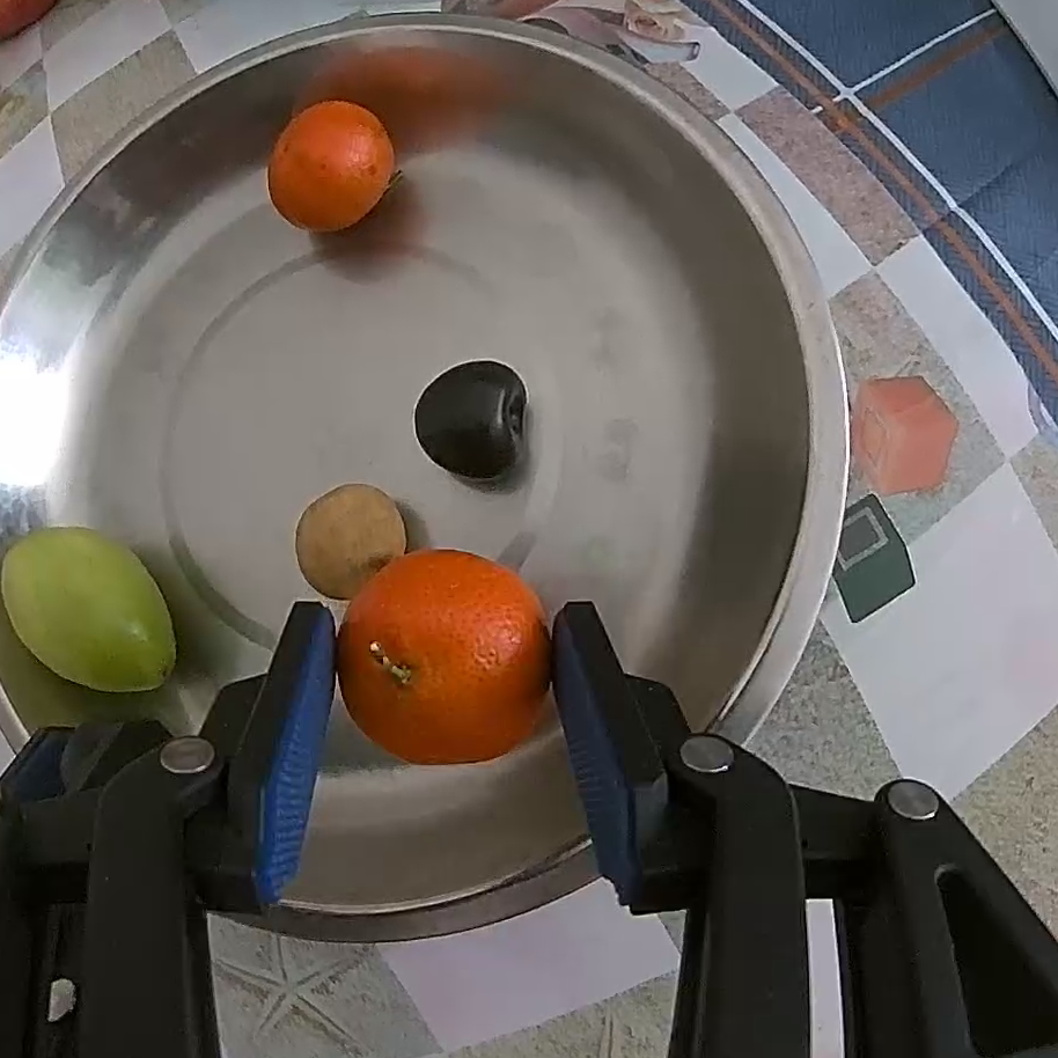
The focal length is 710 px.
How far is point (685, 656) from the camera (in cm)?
13.7
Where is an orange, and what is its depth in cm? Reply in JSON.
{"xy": [441, 645], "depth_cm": 11.3}
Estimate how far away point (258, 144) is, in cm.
20.1
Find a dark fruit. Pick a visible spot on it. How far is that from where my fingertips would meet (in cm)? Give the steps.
Where the fingertips would meet: pixel (440, 637), depth ≈ 12.9 cm
Dark fruit: pixel (474, 410), depth ≈ 15.4 cm
Ahead = object depth - fingertip depth = 15.4 - 12.9 = 2.5 cm
Right of the fingertips ≈ 0.7 cm
Down from the fingertips ≈ -4.3 cm
Distance = sqrt(ahead^2 + right^2 + down^2) = sqrt(2.5^2 + 0.7^2 + (-4.3)^2) = 5.0 cm
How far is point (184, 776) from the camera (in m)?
0.07
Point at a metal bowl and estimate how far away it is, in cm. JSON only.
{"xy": [191, 362], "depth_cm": 20.2}
